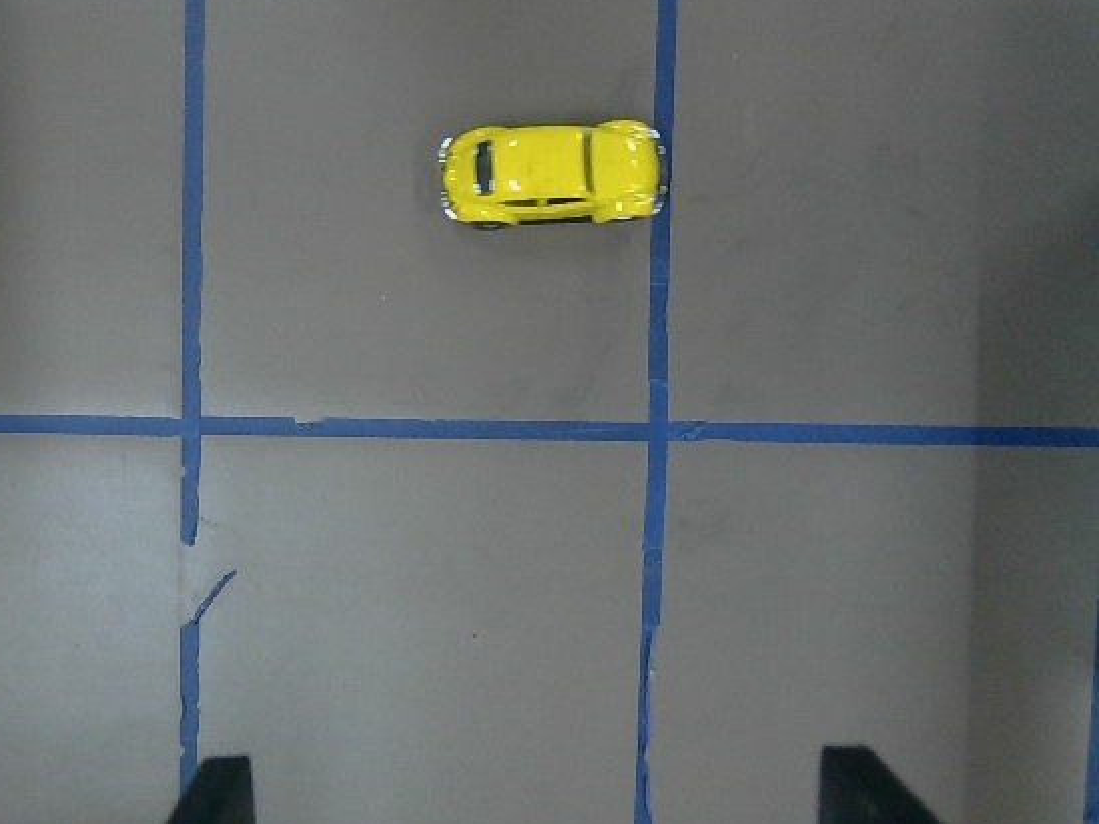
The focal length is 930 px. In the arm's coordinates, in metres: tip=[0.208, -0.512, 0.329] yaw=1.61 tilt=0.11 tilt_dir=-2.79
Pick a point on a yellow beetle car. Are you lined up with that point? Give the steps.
Yellow beetle car: at (508, 175)
Going straight down, the gripper lands at: (508, 548)
Gap right in the picture ≈ 0.002 m
Gap up in the picture ≈ 0.189 m
Picture right, in the arm's axes = (cos(yaw), sin(yaw)) = (cos(1.61), sin(1.61)) = (-0.039, 0.999)
Picture up, in the arm's axes = (-sin(yaw), cos(yaw)) = (-0.999, -0.039)
Move = gap right × picture right + gap up × picture up = 0.002 × (-0.039, 0.999) + 0.189 × (-0.999, -0.039) = (-0.189, -0.005) m
Goal = tip + move = (0.208, -0.512) + (-0.189, -0.005) = (0.019, -0.517) m
Distance to move = √((-0.189)² + (-0.005)²) = 0.189 m
Lined up (within 0.02 m)? 0.189 ≥ 0.02, so no
